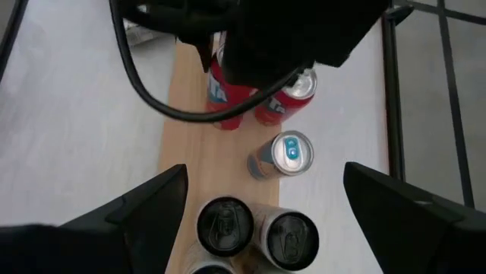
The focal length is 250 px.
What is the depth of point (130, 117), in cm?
42.6
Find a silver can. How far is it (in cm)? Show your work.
Pixel: (282, 158)
Edge pixels: (277, 135), (282, 176)
Size in pixels = √((282 − 277)² + (176 − 135)²) = 41 px
Actual size ≈ 4.6 cm
Distance = focal length × actual size / size in pixels = 250 × 4.6 / 41 = 28.0 cm
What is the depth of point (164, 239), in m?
0.081
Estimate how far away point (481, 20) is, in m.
1.726
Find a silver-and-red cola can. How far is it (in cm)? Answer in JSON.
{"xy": [292, 98], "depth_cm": 30.6}
